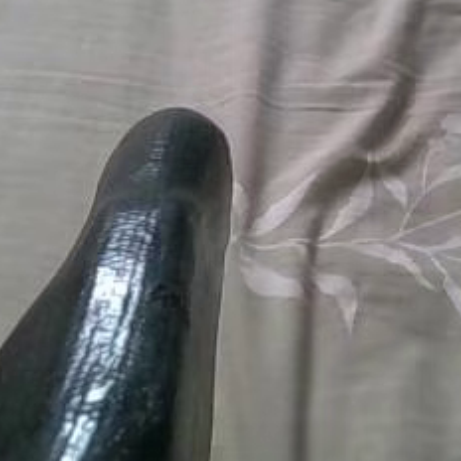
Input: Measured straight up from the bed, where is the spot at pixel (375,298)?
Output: 0cm
